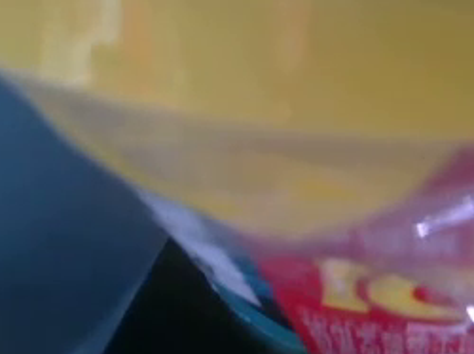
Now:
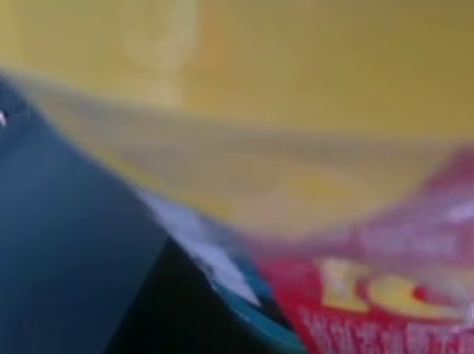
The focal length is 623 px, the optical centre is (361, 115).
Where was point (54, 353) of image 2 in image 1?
[6, 275]
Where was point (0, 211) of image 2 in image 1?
out of view
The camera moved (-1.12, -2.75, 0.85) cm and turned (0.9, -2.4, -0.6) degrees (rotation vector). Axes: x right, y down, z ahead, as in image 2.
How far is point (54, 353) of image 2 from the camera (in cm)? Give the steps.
In image 1: (6, 275)
Lens distortion: small
Without the rotation = (6, 275) rotated by (-0.9, 2.4, 0.6) degrees = (37, 278)
Disparity in y = 278 - 353 = -75 px
Pixels from centre = 278 - 115 = 163 px
Depth = (focal length · move down - pixels from centre · move ahead) / disparity = (623 · (-2.75) - 163 · 0.85) / (-75) = (-1713.25 - 138.55) / (-75) = -1851.8 / (-75) = 24.7 cm
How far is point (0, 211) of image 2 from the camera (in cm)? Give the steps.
In image 1: out of view, so can't triangulate
Depth by eye ≈ 27.6 cm
